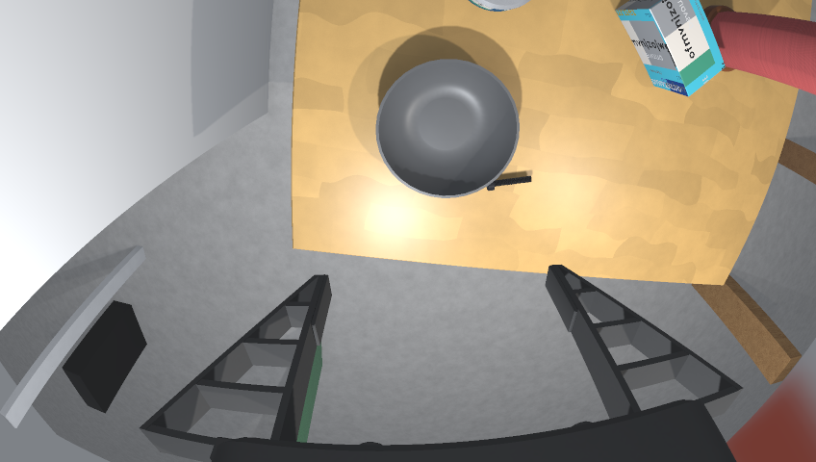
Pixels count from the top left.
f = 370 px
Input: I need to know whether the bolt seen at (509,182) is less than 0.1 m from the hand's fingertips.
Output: no
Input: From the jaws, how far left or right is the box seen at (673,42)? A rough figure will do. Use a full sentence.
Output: The TCP must translate sideways to align with the box seen at (673,42), by 10 in right.
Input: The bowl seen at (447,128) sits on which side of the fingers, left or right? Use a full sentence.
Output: Relative to the gripper, the bowl seen at (447,128) is on the right.
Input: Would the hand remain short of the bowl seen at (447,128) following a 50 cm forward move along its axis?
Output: no
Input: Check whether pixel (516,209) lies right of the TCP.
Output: yes
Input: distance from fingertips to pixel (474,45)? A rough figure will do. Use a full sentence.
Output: Measured at the fingertips, my distance to pixel (474,45) is 13 in.
